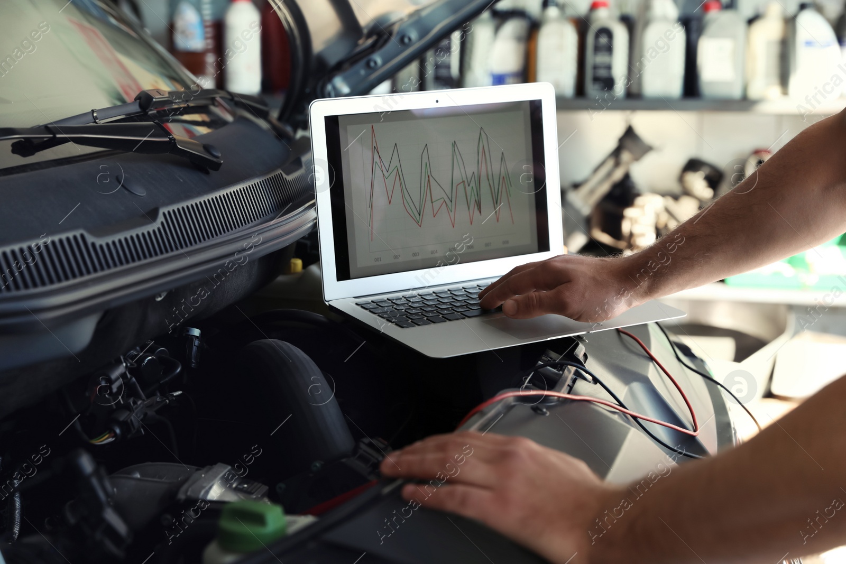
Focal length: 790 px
Along the viewing direction, how far away is the black wire at (615, 399)?
0.775 m
Along the viewing direction, how far away is the silver laptop at (442, 212)?
1.024 m
Along the viewing direction, how far away is the laptop keyboard?
0.963 m
